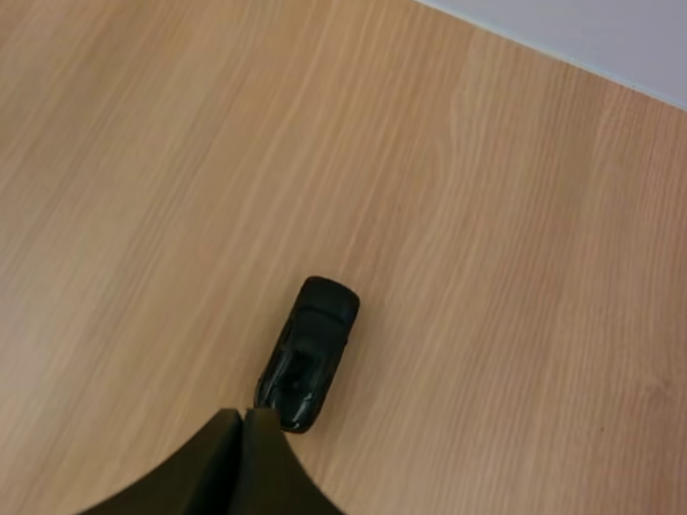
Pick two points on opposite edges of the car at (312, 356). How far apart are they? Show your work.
Real size ≈ 2.7 cm
Endpoints: (276, 342), (337, 366)
Apparent size = √((337 - 276)² + (366 - 342)²) = 66 px
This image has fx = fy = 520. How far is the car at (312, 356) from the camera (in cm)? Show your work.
Distance from the camera = focal length · real size / apparent size = 520 · 2.7 / 66 = 21.3 cm
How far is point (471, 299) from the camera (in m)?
0.247
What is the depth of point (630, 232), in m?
0.269
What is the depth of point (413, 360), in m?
0.236
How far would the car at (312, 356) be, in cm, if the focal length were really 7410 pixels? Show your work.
Distance from the camera = focal length · real size / apparent size = 7410 · 2.7 / 66 = 303.1 cm
